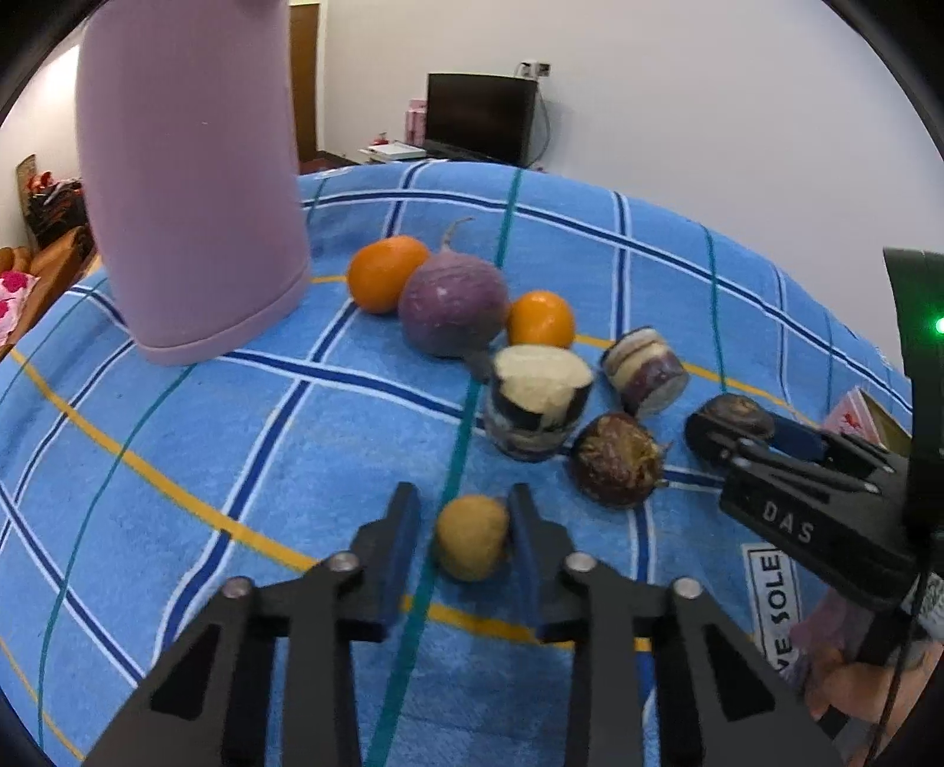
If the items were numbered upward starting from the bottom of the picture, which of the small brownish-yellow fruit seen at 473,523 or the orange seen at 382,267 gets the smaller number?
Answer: The small brownish-yellow fruit
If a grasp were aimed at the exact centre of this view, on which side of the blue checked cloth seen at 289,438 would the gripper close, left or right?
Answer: Right
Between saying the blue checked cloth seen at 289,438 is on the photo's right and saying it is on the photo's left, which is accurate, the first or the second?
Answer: The second
